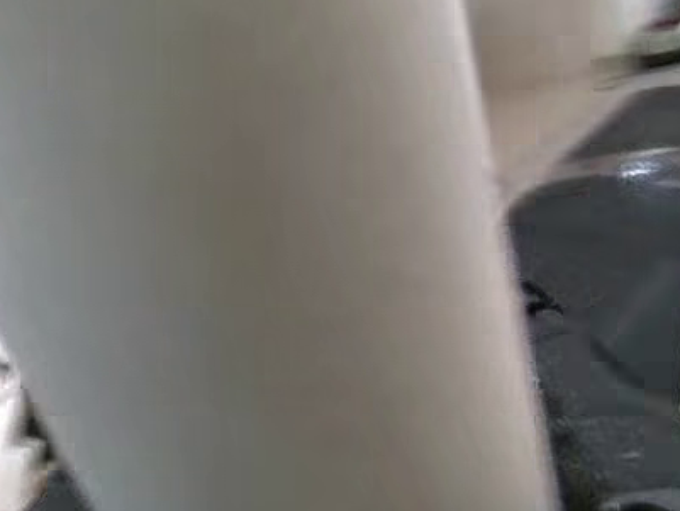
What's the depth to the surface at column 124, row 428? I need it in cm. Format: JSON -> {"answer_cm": 5}
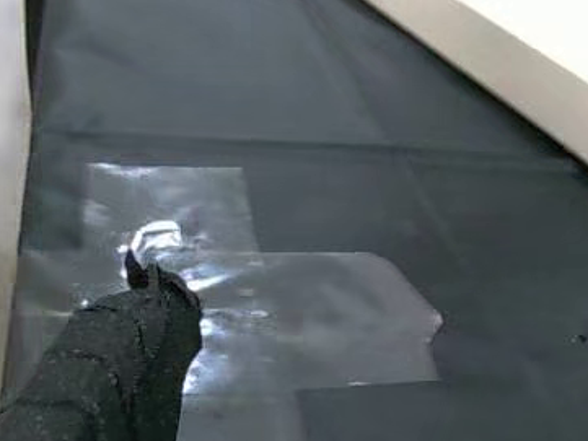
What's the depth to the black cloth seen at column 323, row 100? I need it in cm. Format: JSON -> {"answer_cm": 33}
